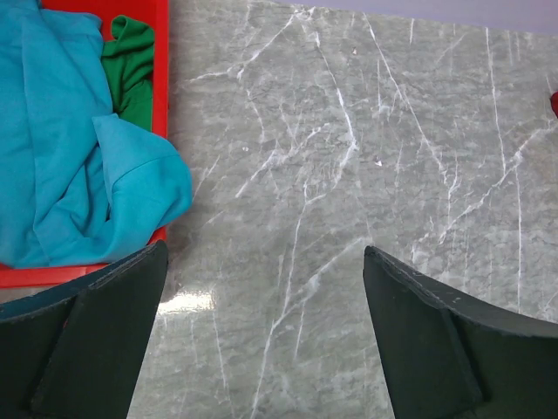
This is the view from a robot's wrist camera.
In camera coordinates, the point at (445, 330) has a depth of 7.7cm.
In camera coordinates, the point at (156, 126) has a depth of 32.5cm.
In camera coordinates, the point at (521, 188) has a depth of 48.5cm.
